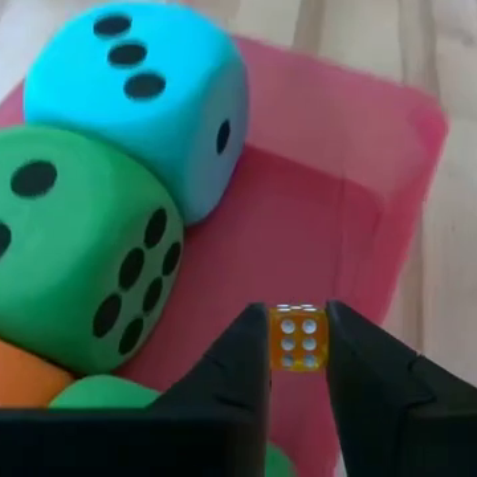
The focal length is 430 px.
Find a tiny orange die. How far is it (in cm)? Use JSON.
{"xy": [298, 337], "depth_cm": 10.2}
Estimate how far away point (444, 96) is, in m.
0.275
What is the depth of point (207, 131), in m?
0.187
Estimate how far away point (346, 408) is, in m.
0.083
